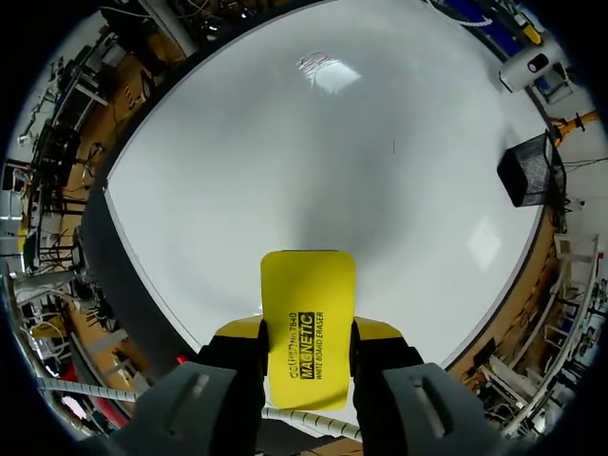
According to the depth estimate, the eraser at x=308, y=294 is 3.6 inches from the camera.
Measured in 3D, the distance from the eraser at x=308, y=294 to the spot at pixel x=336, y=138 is 6.4 inches.
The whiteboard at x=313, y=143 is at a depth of 7.5 inches.
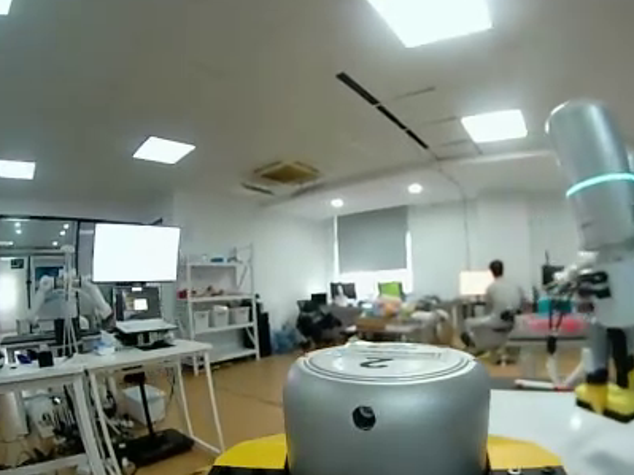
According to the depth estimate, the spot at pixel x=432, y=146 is 146.2 inches from the camera.
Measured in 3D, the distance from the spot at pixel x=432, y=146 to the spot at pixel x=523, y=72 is 66.7 inches.
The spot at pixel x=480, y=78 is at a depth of 89.4 inches.
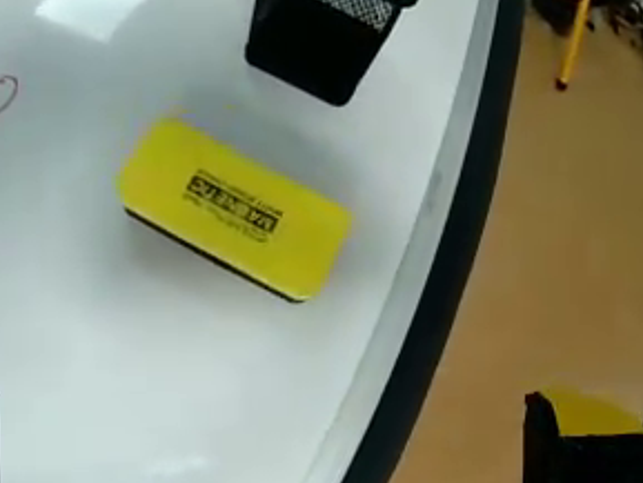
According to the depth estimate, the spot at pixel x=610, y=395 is 47.6 inches from the camera.
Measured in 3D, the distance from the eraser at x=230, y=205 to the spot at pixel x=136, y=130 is 3.1 inches.
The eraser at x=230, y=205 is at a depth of 8.5 inches.
